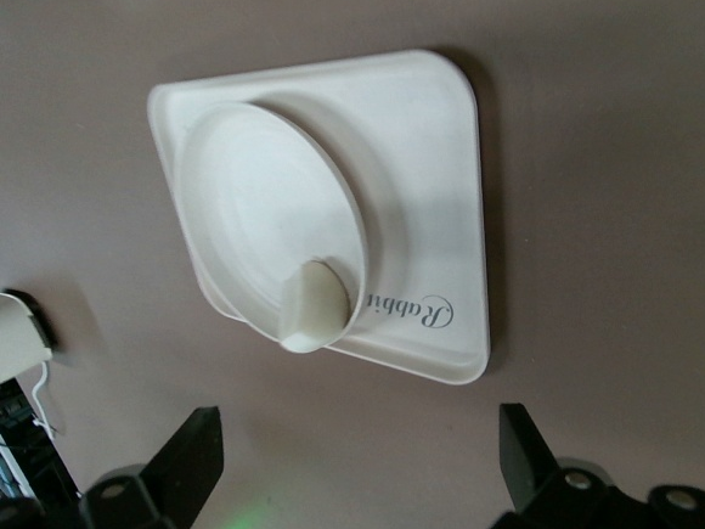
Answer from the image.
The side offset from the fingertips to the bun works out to 4.4 cm left.
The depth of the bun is 34.6 cm.
